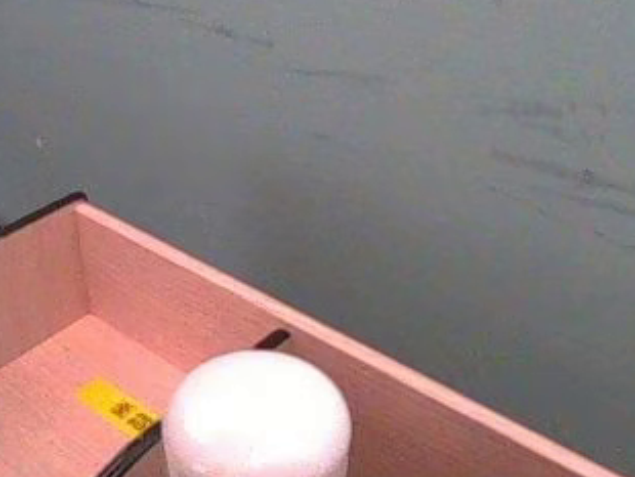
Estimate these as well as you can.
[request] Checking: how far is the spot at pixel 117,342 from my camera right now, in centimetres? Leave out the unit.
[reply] 32.0
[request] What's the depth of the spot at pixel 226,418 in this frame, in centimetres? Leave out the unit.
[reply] 14.5
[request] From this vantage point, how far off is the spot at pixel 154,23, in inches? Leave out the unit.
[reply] 14.7
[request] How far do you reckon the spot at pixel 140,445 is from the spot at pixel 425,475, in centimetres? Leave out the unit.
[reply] 8.8
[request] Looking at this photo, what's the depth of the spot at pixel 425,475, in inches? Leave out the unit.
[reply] 9.7
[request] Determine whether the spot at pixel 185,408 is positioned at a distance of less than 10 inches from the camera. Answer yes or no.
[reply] yes
